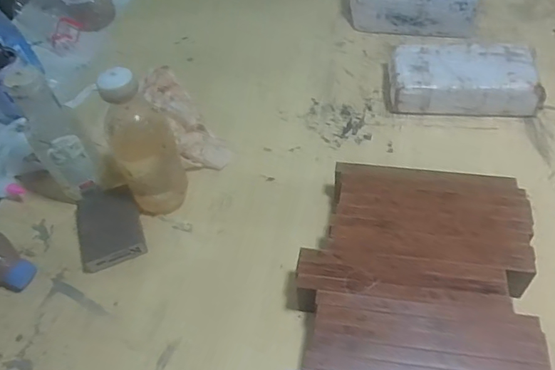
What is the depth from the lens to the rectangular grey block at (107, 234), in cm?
62.5
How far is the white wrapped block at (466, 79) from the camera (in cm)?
73.4
